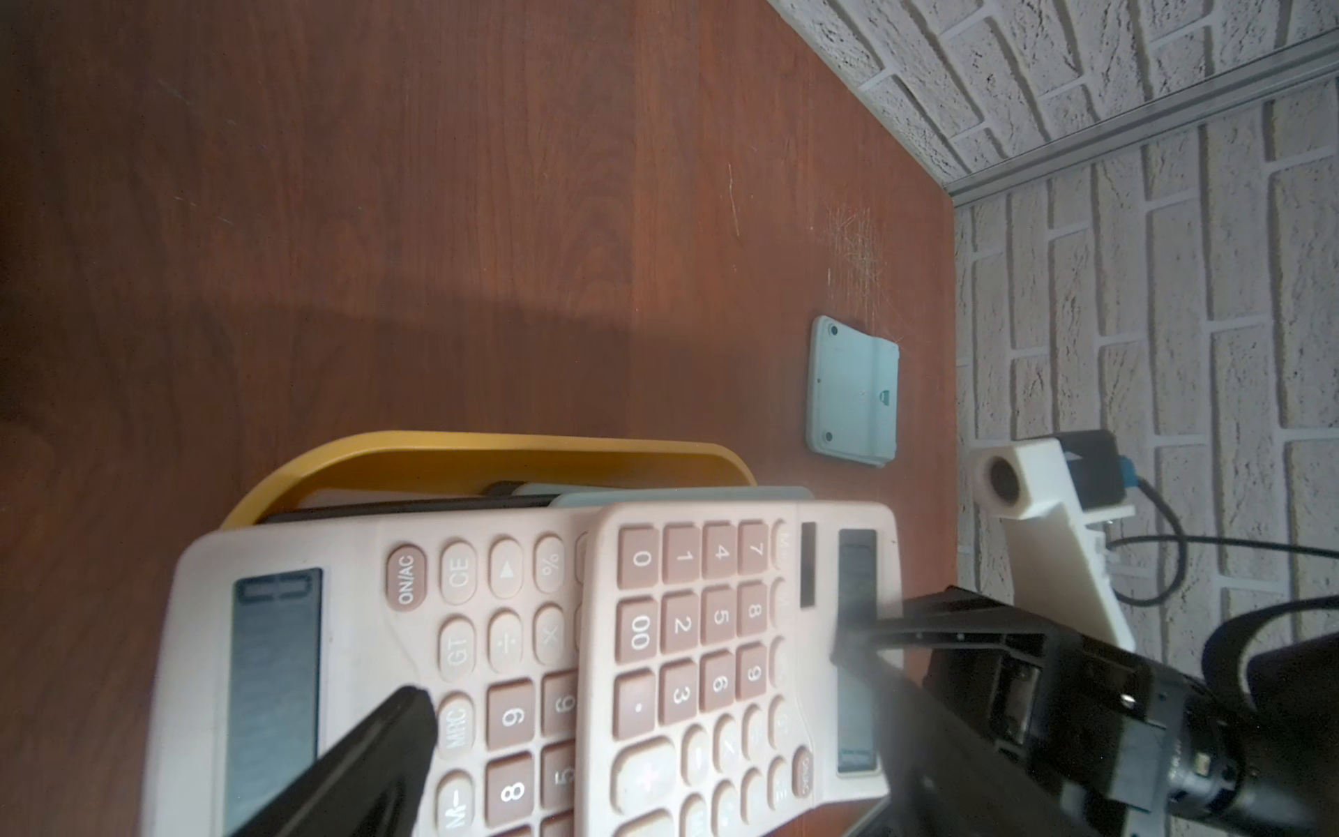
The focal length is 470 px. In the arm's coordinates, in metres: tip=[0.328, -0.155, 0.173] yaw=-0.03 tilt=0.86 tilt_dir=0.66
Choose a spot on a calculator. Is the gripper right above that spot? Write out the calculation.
Calculator: pixel (722, 722)
Going straight down, the gripper lands at: (524, 617)
Error right in the image ≈ 0.067 m
Error up in the image ≈ -0.046 m
Image right, in the arm's axes = (cos(yaw), sin(yaw)) = (cos(-0.03), sin(-0.03)) = (1.000, -0.030)
Image up, in the arm's axes = (-sin(yaw), cos(yaw)) = (0.030, 1.000)
Move = error right · image right + error up · image up = 0.067 · (1.000, -0.030) + (-0.046) · (0.030, 1.000) = (0.066, -0.048) m
New position = tip + move = (0.328, -0.155) + (0.066, -0.048) = (0.394, -0.203) m
Distance to move = √(0.066² + (-0.048)²) = 0.082 m
Lined up (within 0.02 m)? 0.082 ≥ 0.02, so no
